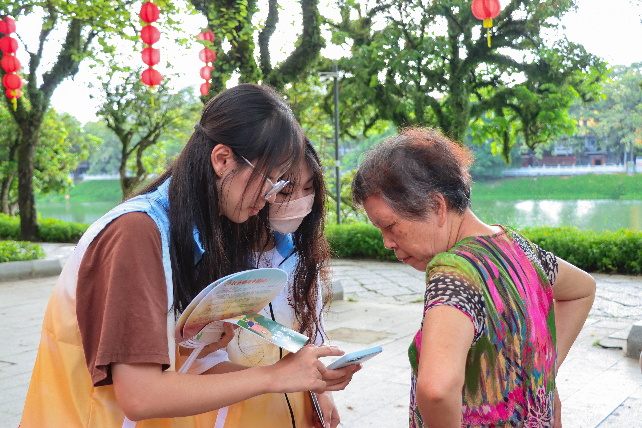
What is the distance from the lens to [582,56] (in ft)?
36.8

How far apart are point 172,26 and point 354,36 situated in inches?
265

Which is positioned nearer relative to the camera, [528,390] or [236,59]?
[528,390]

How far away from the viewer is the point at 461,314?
3.29 ft

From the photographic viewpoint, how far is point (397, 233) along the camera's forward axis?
50.6 inches

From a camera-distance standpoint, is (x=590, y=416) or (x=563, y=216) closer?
(x=590, y=416)

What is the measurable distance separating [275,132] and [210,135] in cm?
16

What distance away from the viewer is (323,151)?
582 inches

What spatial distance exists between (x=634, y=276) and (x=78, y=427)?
7.84 m

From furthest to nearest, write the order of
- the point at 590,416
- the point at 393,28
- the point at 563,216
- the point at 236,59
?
the point at 563,216 → the point at 393,28 → the point at 236,59 → the point at 590,416

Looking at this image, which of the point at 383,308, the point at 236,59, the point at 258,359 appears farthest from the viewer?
the point at 236,59

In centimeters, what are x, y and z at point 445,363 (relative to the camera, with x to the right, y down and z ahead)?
(24, 29, 95)

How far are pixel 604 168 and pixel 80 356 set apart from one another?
101 ft

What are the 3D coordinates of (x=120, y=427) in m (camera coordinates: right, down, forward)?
(-0.43, 0.45, 1.06)

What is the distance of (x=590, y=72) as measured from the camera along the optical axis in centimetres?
1153

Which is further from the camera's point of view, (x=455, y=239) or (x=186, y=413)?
(x=455, y=239)

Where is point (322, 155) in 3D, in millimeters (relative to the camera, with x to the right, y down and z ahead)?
(44, -1665, 14203)

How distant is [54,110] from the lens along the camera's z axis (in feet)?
55.6

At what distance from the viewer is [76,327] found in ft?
3.42

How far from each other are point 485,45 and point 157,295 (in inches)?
481

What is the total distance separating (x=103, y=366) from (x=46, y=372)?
0.78ft

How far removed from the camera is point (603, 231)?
8500 mm

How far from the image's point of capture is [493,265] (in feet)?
3.69
